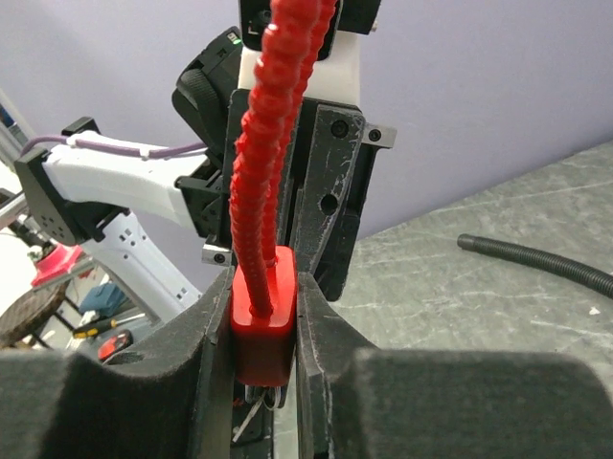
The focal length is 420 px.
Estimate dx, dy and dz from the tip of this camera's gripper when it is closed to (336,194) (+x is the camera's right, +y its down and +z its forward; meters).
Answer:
(0.026, -0.033, 0.031)

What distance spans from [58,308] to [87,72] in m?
1.468

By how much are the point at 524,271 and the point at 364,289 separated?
24.4 cm

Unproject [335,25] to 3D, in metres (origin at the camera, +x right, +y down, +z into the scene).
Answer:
(0.012, -0.087, 0.177)

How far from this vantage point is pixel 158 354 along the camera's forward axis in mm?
74

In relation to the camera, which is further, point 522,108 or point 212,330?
point 522,108

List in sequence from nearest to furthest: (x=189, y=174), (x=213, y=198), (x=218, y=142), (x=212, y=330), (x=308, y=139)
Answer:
(x=212, y=330) < (x=308, y=139) < (x=218, y=142) < (x=213, y=198) < (x=189, y=174)

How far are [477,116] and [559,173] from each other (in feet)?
0.566

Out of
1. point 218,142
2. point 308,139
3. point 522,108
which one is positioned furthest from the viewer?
point 522,108

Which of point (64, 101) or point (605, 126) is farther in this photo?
point (605, 126)

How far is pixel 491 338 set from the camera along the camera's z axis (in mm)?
547

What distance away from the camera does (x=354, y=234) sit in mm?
214

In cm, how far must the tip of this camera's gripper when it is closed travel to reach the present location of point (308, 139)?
6.9

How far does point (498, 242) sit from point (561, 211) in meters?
0.119

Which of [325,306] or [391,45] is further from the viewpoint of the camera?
[391,45]

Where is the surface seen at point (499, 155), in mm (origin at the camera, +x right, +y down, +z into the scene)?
(358, -138, 788)

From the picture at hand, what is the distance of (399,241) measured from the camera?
0.781 meters

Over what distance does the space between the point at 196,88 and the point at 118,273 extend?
0.319 metres

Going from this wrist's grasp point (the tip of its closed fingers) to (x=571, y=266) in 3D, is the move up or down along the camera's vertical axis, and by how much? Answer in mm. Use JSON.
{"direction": "down", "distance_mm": 30}

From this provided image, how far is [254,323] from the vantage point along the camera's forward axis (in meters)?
0.107

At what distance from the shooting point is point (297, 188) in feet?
0.592

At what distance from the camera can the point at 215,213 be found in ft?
1.055

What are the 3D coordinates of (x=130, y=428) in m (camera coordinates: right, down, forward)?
(-0.022, 0.025, 0.051)

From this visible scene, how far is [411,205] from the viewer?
832 millimetres

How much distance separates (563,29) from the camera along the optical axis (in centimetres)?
68.0

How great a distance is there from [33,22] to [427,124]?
0.674m

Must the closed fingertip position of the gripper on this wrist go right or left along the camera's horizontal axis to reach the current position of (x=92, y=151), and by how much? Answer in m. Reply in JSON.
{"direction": "left", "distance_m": 0.197}
